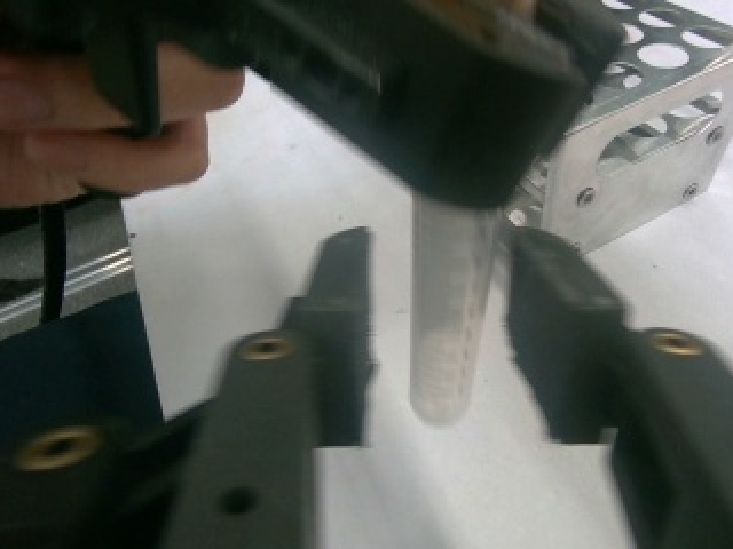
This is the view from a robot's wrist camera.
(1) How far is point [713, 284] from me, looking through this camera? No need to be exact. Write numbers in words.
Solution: twenty centimetres
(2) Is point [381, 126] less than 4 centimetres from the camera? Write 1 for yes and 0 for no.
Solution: 0
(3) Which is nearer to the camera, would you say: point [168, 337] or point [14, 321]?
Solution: point [168, 337]
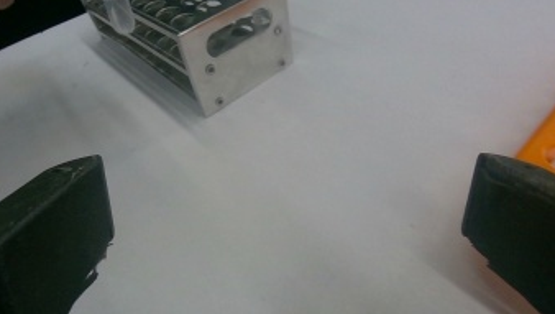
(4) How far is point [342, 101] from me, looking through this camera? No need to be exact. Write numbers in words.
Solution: twenty-nine centimetres
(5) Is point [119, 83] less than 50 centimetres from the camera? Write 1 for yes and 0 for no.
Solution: 1
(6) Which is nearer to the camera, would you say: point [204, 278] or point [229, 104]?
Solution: point [204, 278]
